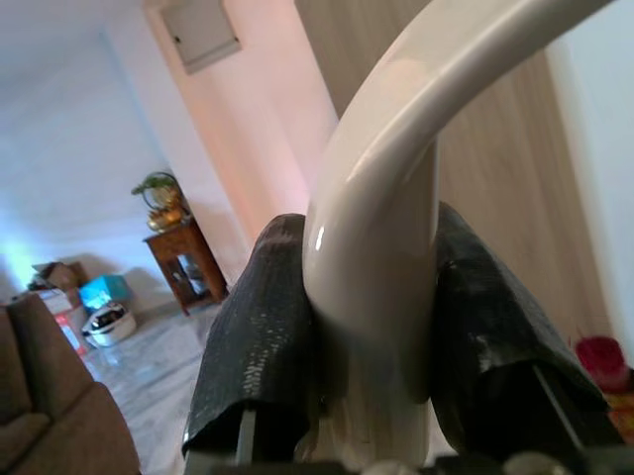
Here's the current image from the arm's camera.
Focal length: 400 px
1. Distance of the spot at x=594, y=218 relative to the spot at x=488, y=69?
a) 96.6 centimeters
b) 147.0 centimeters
a)
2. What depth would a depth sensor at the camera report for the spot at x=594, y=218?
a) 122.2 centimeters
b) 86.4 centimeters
b)
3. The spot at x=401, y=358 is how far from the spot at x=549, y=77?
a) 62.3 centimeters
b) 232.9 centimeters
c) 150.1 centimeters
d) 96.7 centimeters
d)
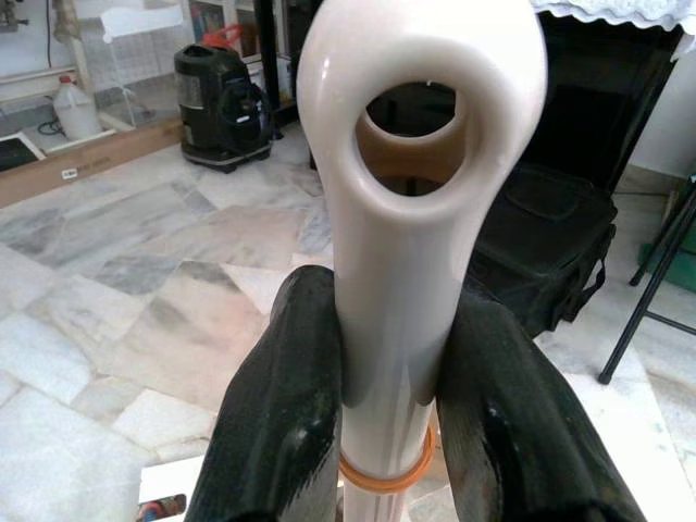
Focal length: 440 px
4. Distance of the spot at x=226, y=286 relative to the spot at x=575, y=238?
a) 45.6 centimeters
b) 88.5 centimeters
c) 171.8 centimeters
b)
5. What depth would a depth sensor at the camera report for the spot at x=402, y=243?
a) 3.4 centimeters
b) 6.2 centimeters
b)
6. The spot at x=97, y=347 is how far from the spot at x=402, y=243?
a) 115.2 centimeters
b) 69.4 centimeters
a)
